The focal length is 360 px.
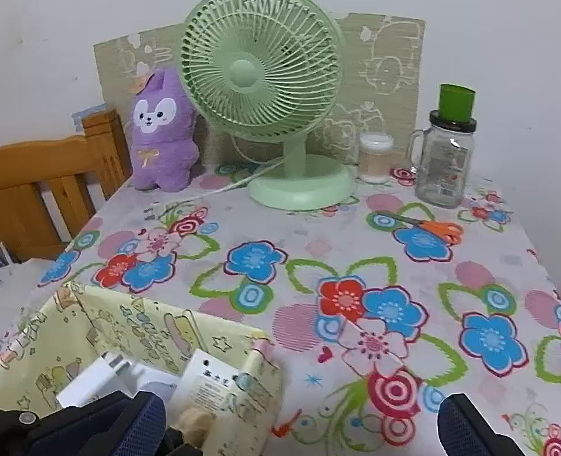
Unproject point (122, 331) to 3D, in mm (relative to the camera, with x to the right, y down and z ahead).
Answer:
(-135, 82, 277)

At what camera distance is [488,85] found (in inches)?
20.92

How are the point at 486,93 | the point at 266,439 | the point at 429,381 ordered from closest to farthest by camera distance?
the point at 266,439, the point at 429,381, the point at 486,93

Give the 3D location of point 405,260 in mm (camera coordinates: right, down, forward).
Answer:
(153, 37, 422)

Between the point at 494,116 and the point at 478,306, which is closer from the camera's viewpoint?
the point at 478,306

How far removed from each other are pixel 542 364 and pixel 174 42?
2.369ft

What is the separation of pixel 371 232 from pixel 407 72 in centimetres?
30.4

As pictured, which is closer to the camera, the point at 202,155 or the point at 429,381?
the point at 429,381

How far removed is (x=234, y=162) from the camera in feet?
2.281

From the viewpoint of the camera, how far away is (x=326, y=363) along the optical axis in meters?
0.308

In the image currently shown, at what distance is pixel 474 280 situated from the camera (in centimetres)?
38.5

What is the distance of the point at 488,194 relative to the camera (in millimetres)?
560

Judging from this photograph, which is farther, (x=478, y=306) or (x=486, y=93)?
(x=486, y=93)

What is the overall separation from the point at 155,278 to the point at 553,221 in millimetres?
789

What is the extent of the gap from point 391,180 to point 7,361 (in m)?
0.594

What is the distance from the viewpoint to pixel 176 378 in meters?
0.280

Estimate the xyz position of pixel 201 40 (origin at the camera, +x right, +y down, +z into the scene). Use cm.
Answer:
(-9.6, -23.3, 39.2)

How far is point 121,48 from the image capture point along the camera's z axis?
1.927 feet

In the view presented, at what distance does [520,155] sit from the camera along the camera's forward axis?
58.4 centimetres

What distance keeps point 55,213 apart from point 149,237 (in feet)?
1.677

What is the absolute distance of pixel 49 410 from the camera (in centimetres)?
24.1

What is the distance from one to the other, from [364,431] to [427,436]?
5.3 centimetres

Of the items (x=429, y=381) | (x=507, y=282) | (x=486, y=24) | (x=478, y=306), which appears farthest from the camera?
(x=486, y=24)
